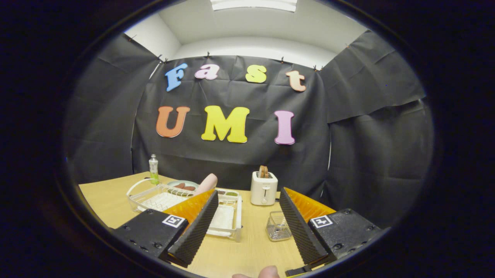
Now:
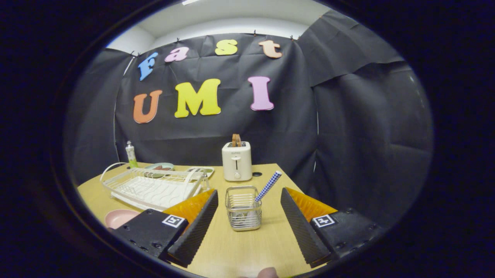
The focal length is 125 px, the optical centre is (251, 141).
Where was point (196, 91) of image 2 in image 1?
[225, 117]
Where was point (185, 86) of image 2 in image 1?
[214, 109]
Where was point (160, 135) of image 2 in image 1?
[183, 153]
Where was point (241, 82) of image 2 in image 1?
[268, 114]
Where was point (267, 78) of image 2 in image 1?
[292, 114]
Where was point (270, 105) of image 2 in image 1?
[292, 140]
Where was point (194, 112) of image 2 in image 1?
[221, 138]
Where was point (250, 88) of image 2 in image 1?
[275, 122]
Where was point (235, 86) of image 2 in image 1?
[262, 118]
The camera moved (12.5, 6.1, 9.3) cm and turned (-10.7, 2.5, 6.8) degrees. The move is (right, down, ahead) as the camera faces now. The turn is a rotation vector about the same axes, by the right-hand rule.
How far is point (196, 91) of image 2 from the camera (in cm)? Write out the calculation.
Same point in image 1: (225, 117)
Lens distortion: too large to triangulate
Depth ≈ 76.8 cm
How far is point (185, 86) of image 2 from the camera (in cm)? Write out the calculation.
Same point in image 1: (214, 109)
Lens distortion: too large to triangulate
Depth ≈ 74.1 cm
